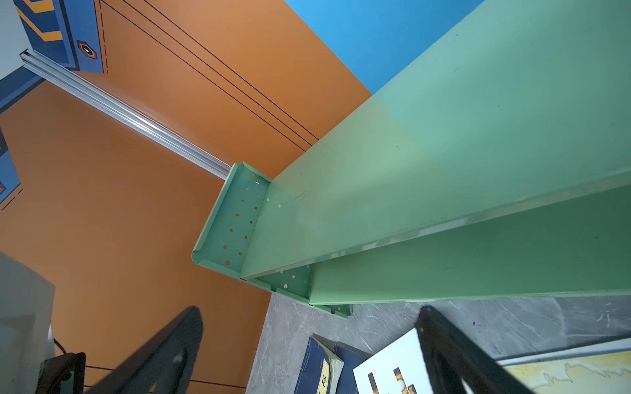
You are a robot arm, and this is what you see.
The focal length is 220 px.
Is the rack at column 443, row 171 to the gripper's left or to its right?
Right.
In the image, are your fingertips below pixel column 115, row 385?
No.
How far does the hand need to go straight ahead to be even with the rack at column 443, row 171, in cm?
The rack at column 443, row 171: 8.5 cm.
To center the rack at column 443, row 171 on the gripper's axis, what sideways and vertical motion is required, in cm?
It's 9.5 cm to the right and 3.0 cm up.
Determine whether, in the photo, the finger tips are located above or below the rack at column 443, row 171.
In the photo, the finger tips are below the rack at column 443, row 171.
